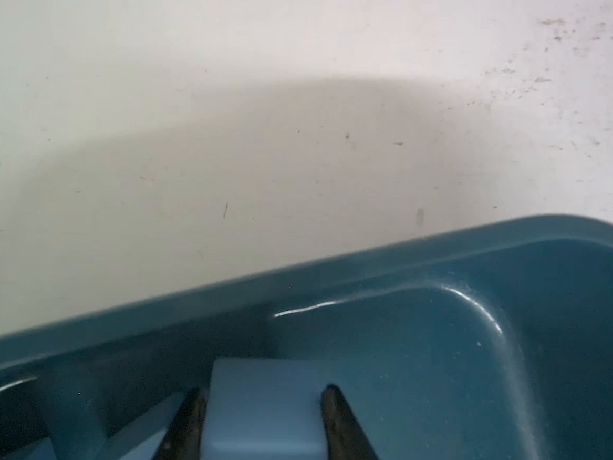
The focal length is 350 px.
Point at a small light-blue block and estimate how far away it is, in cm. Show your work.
Position in the image: (262, 438)
Edge pixels: (201, 441), (325, 441)
Size in the image = 325 - 201 = 124 px
True size ~ 2.6 cm
Depth = focal length * true size / size in the image = 350 * 2.6 / 124 = 7.3 cm
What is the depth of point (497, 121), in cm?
15.6
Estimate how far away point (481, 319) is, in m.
0.139
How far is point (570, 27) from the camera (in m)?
0.169
